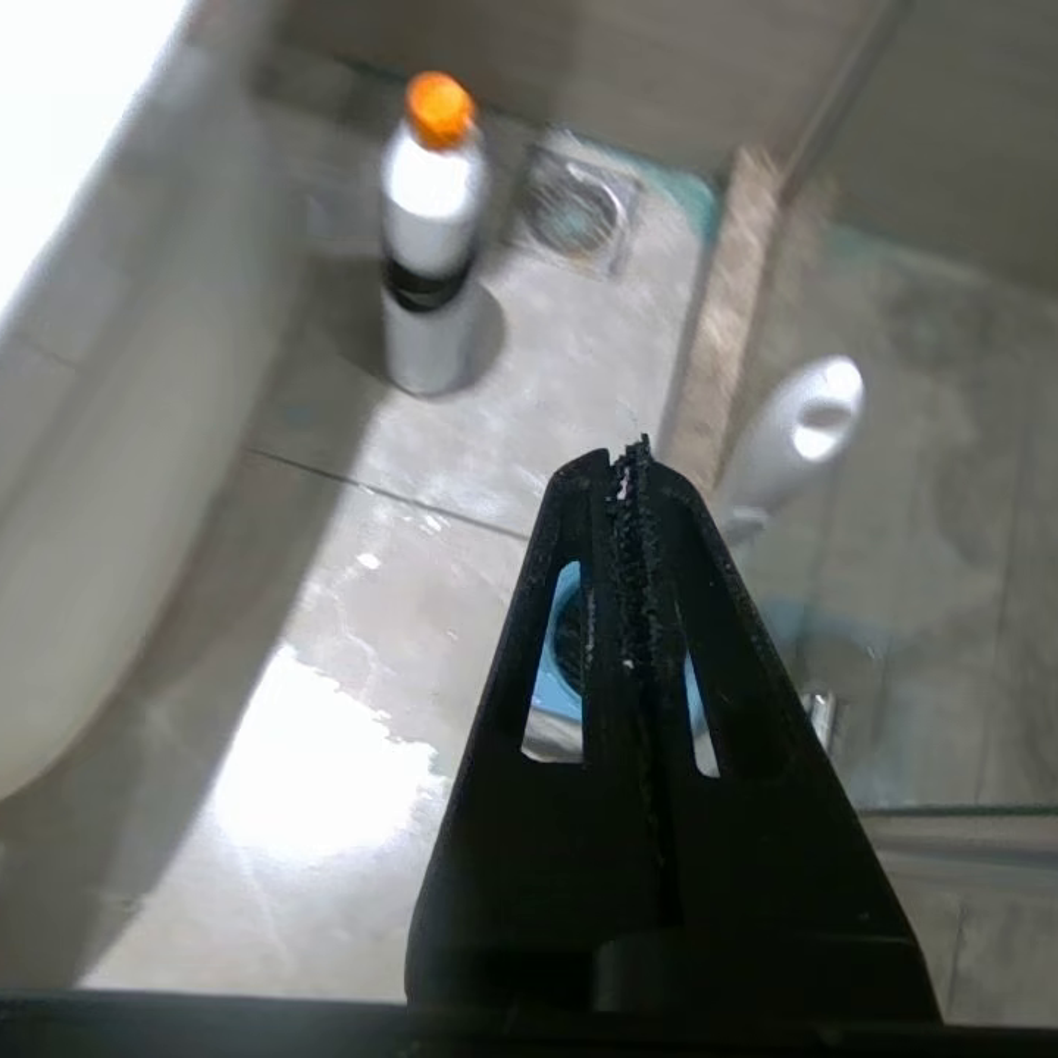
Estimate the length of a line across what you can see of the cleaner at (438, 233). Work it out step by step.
Actual span: about 5.3 cm
Edges: (384, 233), (476, 233)
Apparent span = 476 - 384 = 92 px
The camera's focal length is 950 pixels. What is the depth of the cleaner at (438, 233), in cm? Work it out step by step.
Depth = focal length * actual span / apparent span = 950 * 5.3 / 92 = 54.7 cm
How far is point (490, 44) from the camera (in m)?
0.751
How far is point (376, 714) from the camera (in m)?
0.659
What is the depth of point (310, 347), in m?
0.731
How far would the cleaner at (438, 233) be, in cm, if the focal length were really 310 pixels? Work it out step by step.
Depth = focal length * actual span / apparent span = 310 * 5.3 / 92 = 17.9 cm
